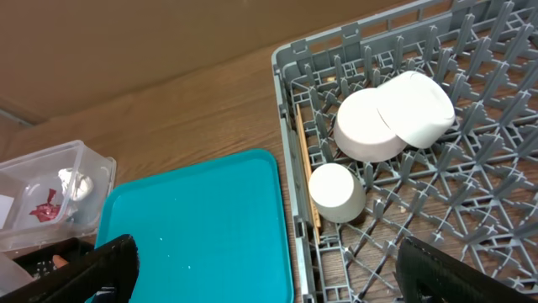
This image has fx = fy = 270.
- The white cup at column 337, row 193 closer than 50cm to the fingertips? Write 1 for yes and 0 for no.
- 1
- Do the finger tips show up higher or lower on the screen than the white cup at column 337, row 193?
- Lower
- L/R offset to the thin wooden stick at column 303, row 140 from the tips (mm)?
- Right by 64mm
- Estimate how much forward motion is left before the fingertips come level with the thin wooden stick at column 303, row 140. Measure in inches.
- 15.4in
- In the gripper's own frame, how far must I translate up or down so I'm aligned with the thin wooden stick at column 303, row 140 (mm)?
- Down by 121mm
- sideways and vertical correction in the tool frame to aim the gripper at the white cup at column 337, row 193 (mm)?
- Right by 85mm, down by 116mm
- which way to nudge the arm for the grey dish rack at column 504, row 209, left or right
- Right
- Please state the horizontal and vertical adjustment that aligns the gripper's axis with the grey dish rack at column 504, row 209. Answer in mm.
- Right by 319mm, down by 153mm
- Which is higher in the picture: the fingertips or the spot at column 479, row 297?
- The fingertips
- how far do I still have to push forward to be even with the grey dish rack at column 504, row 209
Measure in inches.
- 9.0in
